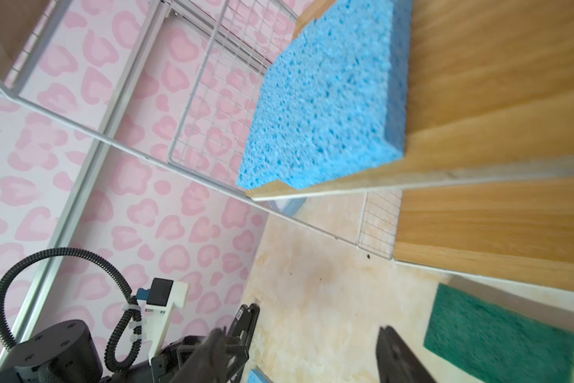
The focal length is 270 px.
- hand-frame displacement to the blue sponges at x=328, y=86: Right by 1.6 centimeters; up by 6.8 centimeters; forward by 10.2 centimeters.
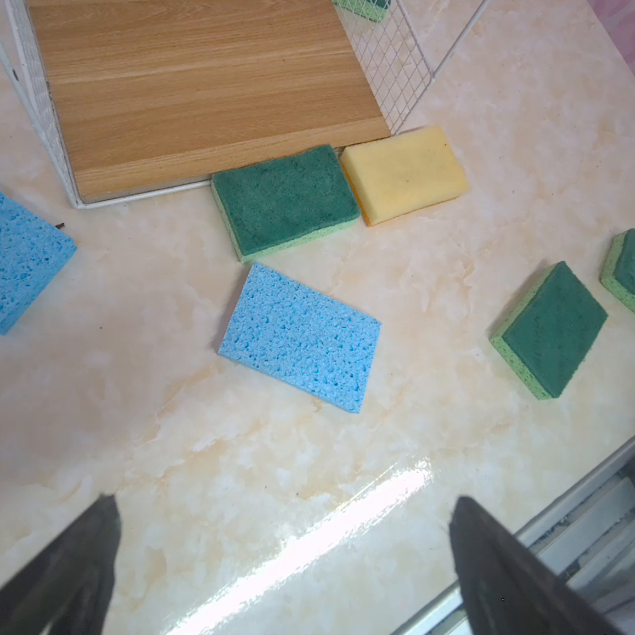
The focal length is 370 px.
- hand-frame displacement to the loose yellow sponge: Right by 11.6 centimeters; up by 3.5 centimeters; forward by 30.3 centimeters.
